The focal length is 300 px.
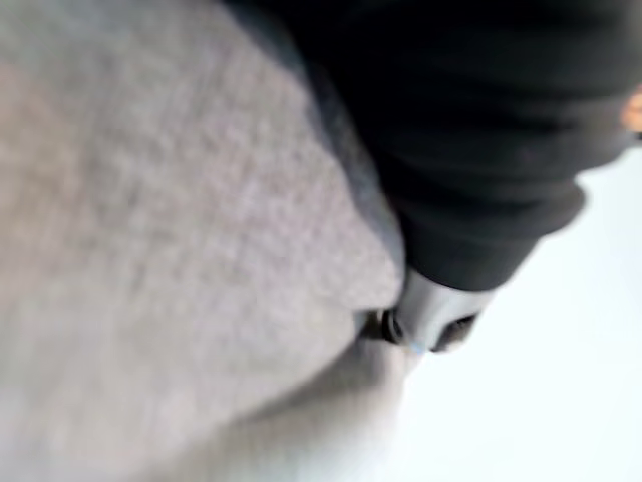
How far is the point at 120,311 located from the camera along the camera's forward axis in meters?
0.064

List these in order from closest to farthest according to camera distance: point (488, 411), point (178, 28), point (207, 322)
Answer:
point (178, 28)
point (207, 322)
point (488, 411)

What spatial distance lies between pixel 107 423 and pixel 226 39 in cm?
10.7

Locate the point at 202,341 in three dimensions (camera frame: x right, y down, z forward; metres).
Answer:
(-0.037, 0.027, 0.089)

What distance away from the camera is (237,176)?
0.076m

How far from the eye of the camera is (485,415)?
1.972 ft

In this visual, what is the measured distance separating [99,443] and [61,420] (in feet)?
0.072

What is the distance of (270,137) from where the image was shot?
0.080 meters

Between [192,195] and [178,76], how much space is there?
0.079 ft

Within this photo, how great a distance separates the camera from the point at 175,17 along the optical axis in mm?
63

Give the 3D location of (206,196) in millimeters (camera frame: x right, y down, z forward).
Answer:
(-29, -13, 72)

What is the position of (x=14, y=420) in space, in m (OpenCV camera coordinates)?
(-0.076, 0.041, 0.073)

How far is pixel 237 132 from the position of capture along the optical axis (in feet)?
0.242

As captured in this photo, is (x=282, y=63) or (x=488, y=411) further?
(x=488, y=411)

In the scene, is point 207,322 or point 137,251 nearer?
point 137,251

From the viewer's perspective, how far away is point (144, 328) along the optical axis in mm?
70

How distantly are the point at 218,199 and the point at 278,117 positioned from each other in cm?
2.7

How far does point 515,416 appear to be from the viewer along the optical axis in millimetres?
603

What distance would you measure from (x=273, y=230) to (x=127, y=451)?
83 mm

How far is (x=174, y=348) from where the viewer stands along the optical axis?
79 mm

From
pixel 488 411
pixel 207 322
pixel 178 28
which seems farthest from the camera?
pixel 488 411

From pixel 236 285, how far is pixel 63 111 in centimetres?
5.2

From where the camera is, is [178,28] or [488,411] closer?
[178,28]
